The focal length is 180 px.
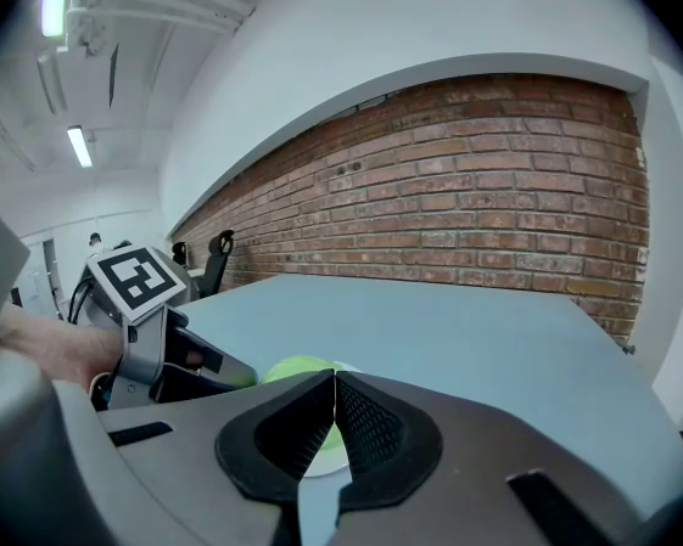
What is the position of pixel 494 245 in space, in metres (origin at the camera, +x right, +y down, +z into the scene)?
(0.443, -0.083, 0.443)

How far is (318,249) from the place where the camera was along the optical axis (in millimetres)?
818

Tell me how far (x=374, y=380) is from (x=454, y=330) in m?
0.294

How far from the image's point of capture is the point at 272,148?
2.552 ft

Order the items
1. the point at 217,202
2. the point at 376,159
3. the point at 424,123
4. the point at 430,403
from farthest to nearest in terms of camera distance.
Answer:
the point at 217,202, the point at 376,159, the point at 424,123, the point at 430,403

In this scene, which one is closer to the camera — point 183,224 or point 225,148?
point 225,148

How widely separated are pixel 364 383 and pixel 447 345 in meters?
0.250

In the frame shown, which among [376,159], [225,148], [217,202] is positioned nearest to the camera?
[376,159]

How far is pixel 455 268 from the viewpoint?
1.710 ft

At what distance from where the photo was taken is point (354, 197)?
0.665 metres

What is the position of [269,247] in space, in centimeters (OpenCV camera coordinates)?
(-42.0, -15.1, 102.7)

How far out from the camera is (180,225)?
2.107 metres

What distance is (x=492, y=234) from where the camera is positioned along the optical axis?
1.449 ft

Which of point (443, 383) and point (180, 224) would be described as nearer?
point (443, 383)

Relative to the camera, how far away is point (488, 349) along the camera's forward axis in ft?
0.771

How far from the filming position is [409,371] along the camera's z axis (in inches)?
8.92

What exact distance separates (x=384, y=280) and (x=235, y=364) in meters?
0.577

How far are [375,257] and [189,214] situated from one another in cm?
219.7

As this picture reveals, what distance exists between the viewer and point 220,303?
573 mm

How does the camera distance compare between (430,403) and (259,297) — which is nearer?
(430,403)

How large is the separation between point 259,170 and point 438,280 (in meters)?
1.069

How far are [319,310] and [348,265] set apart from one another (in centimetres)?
32.1

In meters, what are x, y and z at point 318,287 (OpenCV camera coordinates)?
(-0.084, 0.053, 0.661)
